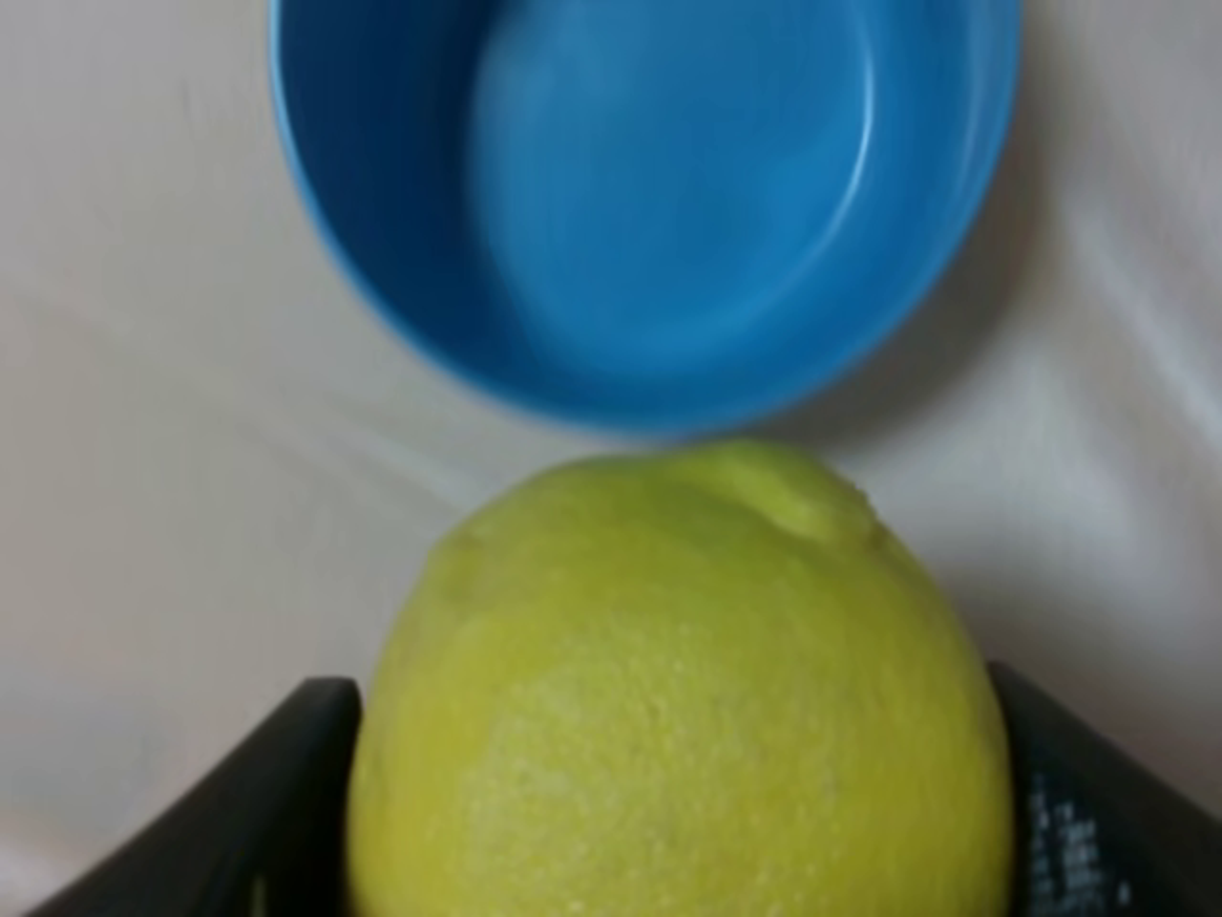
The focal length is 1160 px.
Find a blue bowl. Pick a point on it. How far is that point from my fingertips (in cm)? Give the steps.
Where the fingertips would meet: at (639, 749), depth ≈ 12.0 cm
Blue bowl: at (646, 214), depth ≈ 23.1 cm
Ahead = object depth - fingertip depth = 23.1 - 12.0 = 11.1 cm
Right of the fingertips ≈ 0.4 cm
Down from the fingertips ≈ -7.8 cm
Total distance = √(ahead² + right² + down²) = √(11.1² + 0.4² + (-7.8)²) = 13.6 cm
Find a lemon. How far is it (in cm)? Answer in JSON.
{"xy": [676, 686], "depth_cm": 8.6}
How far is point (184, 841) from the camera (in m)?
0.084
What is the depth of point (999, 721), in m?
0.104
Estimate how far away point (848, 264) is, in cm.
22.0
